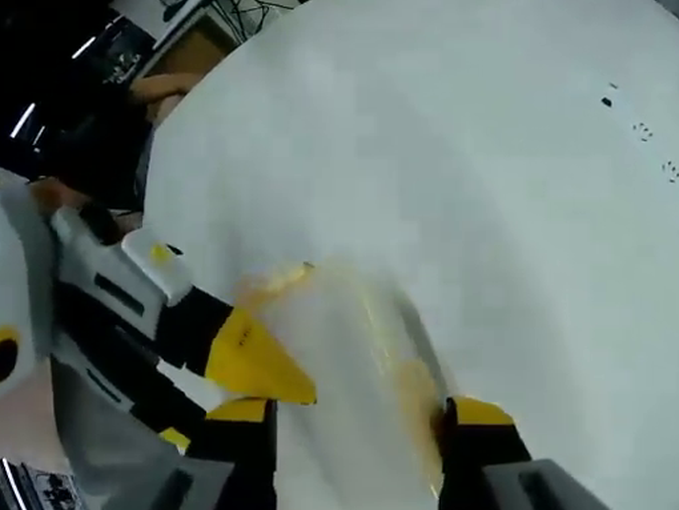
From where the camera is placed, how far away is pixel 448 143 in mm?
187

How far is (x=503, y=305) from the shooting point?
0.15 meters

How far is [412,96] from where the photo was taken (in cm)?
21.1

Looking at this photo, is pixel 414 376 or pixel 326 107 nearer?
pixel 414 376

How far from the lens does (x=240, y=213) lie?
0.26 m

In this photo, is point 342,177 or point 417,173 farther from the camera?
point 342,177

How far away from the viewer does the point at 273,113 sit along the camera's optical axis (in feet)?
0.93

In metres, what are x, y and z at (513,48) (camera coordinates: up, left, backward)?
(0.207, -0.165, -0.178)

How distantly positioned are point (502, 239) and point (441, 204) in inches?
1.89

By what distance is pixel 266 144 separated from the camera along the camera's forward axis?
0.892 feet

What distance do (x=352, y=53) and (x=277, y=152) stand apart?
14.8 centimetres

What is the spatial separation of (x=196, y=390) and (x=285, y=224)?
20.0cm

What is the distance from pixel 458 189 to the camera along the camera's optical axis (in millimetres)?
176

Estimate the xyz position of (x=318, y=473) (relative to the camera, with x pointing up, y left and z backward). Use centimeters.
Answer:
(-17.1, 1.9, -17.0)

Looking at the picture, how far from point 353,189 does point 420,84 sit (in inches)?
4.72

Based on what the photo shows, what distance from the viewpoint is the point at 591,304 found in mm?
120

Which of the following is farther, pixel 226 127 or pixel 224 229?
pixel 226 127

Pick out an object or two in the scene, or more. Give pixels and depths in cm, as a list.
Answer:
- container [342,349]: 18.7 cm
